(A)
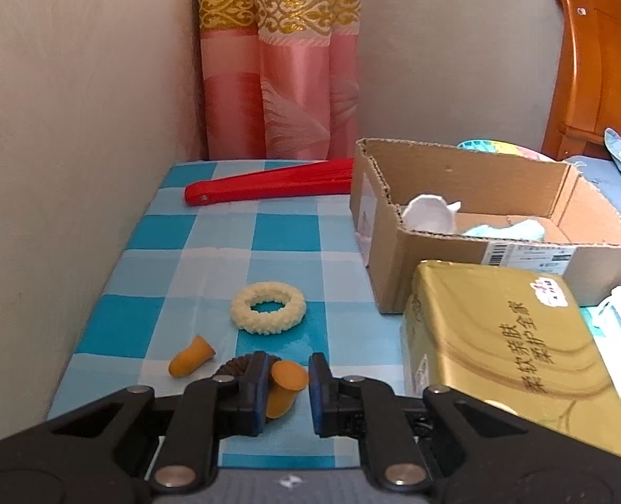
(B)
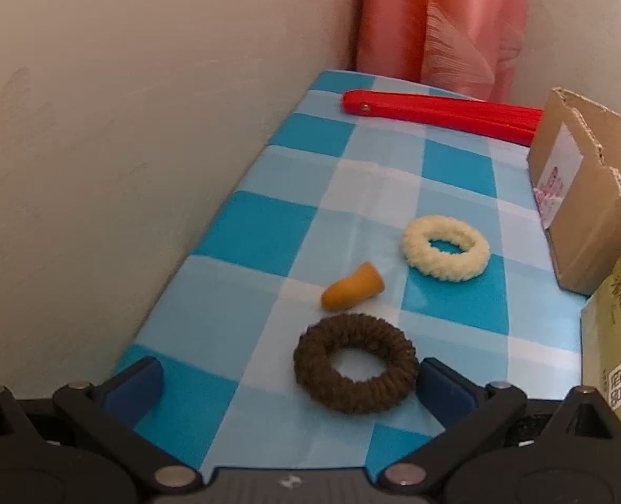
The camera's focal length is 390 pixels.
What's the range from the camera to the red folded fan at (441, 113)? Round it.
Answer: 31 centimetres
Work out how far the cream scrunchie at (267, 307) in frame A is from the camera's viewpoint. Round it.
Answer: 26 centimetres
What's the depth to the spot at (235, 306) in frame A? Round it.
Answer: 24 centimetres
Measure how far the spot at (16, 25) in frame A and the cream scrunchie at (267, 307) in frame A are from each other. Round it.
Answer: 23 centimetres
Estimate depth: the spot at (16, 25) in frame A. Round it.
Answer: 13 centimetres
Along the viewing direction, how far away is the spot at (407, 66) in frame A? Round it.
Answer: 100 centimetres
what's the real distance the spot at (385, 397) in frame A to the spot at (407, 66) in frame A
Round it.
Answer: 110 centimetres
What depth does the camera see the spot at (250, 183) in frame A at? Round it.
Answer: 38 centimetres
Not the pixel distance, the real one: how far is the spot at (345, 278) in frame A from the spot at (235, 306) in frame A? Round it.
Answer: 9 centimetres
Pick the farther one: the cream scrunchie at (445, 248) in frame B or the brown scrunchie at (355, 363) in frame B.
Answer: the cream scrunchie
